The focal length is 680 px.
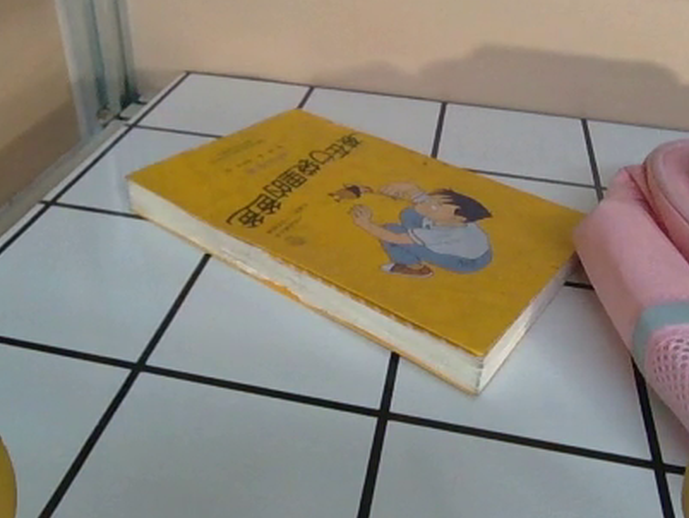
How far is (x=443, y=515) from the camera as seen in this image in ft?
0.742

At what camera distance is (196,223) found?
0.330 metres

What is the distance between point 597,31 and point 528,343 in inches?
10.20

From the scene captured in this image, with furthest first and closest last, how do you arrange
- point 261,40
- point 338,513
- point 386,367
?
point 261,40, point 386,367, point 338,513

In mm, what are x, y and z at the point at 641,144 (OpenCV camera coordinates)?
(199, -77, 452)

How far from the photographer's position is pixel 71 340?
283 mm

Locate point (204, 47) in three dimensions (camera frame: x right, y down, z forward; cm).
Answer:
(-10.7, -16.2, 50.8)

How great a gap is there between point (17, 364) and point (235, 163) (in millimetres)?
160

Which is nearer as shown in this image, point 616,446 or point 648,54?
point 616,446

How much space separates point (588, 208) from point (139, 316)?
25.0 cm

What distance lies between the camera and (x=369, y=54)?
486 millimetres

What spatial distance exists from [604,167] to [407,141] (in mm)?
125

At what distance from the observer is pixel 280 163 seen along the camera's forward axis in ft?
1.248

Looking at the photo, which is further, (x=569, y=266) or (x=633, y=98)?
(x=633, y=98)

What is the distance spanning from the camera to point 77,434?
0.245 meters

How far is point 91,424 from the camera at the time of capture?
0.249 m

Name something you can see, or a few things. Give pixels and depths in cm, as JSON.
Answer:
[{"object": "yellow book", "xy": [357, 228], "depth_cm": 33.1}]

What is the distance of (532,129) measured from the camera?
46.5cm
